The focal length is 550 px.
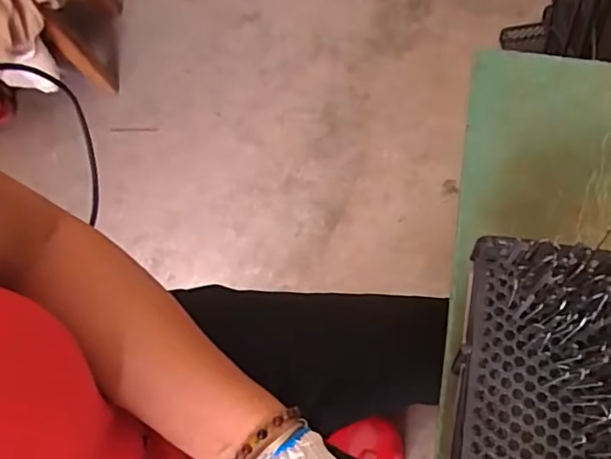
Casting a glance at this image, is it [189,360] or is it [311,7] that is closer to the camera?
[189,360]

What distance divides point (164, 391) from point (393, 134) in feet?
3.47

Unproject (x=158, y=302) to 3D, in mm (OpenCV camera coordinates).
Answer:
(-88, 48, 369)

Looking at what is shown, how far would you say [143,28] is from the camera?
168.6 cm

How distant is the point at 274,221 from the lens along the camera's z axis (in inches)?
49.58

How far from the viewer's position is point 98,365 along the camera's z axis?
13.82 inches

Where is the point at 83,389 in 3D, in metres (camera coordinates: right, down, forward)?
(-0.122, 0.093, 0.338)

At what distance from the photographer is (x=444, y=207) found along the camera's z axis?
1.20 meters

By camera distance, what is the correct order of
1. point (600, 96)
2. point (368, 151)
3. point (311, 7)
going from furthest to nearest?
point (311, 7), point (368, 151), point (600, 96)

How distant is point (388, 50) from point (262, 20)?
35.2 centimetres

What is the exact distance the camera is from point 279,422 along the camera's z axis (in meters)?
0.33

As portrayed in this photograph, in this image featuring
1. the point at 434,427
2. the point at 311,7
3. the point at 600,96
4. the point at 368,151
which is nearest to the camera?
the point at 600,96

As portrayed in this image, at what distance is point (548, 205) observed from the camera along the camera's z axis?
49.9cm

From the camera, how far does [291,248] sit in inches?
47.46

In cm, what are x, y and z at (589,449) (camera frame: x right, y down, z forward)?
(19.0, 14.8, 32.3)

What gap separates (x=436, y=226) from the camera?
46.92 inches

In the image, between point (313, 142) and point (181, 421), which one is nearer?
point (181, 421)

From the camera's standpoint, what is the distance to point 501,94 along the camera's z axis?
0.57m

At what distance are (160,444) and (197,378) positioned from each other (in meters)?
0.09

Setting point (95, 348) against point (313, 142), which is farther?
point (313, 142)

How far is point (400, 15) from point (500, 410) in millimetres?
1351

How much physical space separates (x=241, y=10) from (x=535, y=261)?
4.817 ft

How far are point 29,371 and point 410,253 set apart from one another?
96.4cm
